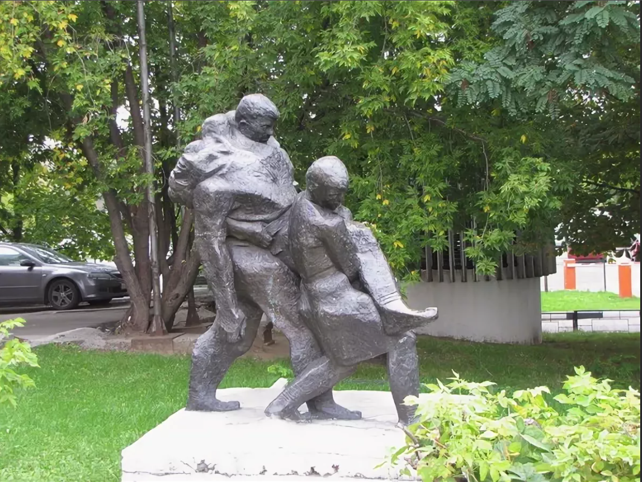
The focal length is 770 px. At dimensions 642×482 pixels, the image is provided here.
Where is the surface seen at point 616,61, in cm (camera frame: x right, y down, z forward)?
(269, -163, 703)

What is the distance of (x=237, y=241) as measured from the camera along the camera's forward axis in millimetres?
4625

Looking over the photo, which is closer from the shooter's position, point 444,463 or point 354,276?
point 444,463

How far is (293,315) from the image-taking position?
4.60 metres

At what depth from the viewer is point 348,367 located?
446 centimetres

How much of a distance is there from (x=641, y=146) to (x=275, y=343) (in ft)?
29.6

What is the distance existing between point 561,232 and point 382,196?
4.83 meters

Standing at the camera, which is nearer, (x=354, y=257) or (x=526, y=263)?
(x=354, y=257)

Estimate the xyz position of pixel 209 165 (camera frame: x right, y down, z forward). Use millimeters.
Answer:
(-649, -442, 4504)

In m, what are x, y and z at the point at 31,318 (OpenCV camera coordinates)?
(-5.47, 1.47, 14.60)

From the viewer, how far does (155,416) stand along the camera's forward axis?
6.77 metres

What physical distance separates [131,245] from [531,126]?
976 centimetres

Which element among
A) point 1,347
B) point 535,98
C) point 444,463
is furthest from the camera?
point 1,347

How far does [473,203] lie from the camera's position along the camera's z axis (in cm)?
816

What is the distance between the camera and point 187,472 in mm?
4066

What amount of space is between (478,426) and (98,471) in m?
3.25

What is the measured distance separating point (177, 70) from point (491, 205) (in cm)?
512

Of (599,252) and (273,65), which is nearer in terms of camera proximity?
(273,65)

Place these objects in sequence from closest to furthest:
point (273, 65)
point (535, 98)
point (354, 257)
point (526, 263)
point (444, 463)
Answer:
point (444, 463), point (354, 257), point (535, 98), point (273, 65), point (526, 263)

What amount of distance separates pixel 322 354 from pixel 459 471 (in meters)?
1.69

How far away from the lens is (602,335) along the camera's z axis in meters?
14.0

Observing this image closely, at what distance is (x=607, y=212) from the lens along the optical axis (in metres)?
11.2

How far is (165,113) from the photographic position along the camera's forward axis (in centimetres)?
1159
